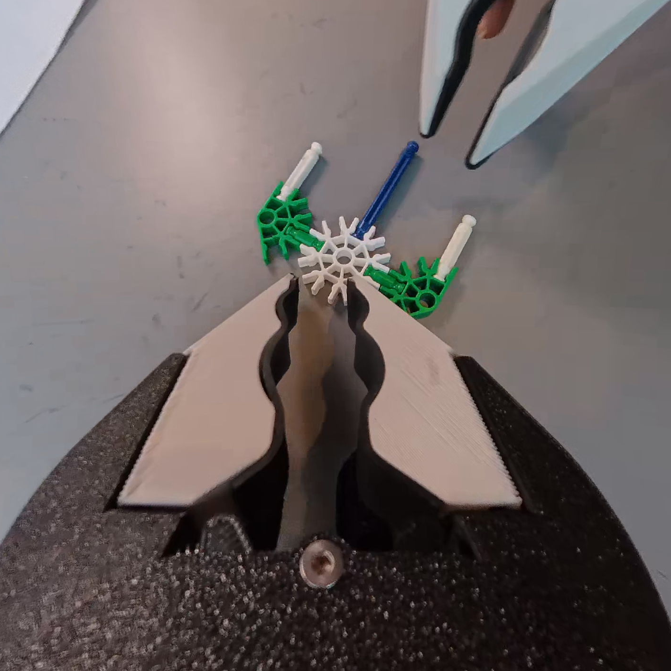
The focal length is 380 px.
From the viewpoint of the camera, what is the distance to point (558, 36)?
4.35 inches

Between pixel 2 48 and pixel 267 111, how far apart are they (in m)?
0.146

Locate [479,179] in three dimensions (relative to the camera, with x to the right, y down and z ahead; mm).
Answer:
(65, -71, 172)

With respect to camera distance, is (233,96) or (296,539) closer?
(296,539)

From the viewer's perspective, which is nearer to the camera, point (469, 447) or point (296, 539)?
point (469, 447)

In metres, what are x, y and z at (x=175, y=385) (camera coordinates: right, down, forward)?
(-0.036, 0.011, 0.086)

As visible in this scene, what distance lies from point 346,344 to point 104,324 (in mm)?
101

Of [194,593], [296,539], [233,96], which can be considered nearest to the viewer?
[194,593]

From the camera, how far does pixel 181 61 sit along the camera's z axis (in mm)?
189

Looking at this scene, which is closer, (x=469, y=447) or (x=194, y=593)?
(x=194, y=593)

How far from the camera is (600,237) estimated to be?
16.4cm

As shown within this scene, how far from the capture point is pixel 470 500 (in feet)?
0.215

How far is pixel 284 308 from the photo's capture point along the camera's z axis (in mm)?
114

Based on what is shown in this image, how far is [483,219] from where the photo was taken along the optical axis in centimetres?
16.7

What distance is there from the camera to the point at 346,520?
13.9 centimetres

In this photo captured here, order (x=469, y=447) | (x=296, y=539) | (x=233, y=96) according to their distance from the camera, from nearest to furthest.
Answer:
(x=469, y=447)
(x=296, y=539)
(x=233, y=96)

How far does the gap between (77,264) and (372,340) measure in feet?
0.461

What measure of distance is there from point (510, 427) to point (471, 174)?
0.134 m

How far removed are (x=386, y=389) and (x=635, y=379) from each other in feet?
0.399

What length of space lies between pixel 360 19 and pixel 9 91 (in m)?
0.182

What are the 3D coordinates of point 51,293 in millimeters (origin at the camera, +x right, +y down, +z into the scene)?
(-121, -18, 160)

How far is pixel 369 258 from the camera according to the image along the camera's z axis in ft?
0.513

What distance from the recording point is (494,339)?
154mm
